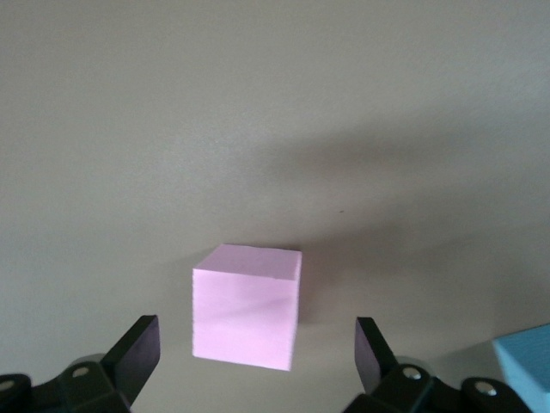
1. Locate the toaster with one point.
I can't see the toaster here.
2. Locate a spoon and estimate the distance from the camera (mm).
The camera can't see the spoon from here.
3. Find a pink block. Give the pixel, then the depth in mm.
247,305, 202 millimeters
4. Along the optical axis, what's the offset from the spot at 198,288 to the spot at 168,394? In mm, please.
84 millimeters
